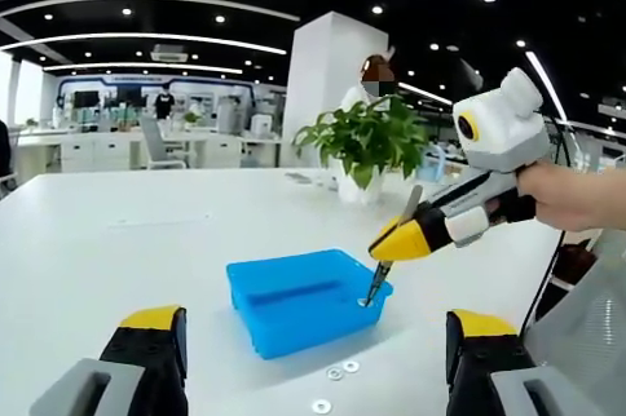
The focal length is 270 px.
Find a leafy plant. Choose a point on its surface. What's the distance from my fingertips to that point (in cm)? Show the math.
Where the fingertips would meet: at (325, 307), depth ~ 11.6 cm
Leafy plant: at (377, 135), depth ~ 72.3 cm
Forward = object depth - fingertip depth = 72.3 - 11.6 = 60.7 cm
Right of the fingertips ~ 15.7 cm
Down from the fingertips ~ -18.2 cm
Straight-line distance = sqrt(forward**2 + right**2 + down**2) = sqrt(60.7**2 + 15.7**2 + (-18.2)**2) = 65.3 cm
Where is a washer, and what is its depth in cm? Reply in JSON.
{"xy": [322, 406], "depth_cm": 17.8}
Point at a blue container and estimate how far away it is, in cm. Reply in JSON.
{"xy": [296, 302], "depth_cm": 32.9}
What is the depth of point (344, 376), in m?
0.216
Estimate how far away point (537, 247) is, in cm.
54.9
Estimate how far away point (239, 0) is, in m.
3.002
